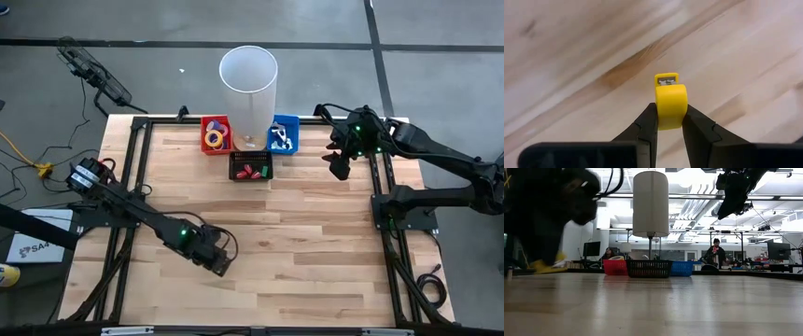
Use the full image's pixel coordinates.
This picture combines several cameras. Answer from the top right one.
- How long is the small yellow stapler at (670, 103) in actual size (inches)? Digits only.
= 1.4
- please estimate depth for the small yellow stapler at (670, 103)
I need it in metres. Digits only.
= 0.084
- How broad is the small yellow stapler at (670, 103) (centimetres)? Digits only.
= 1.8
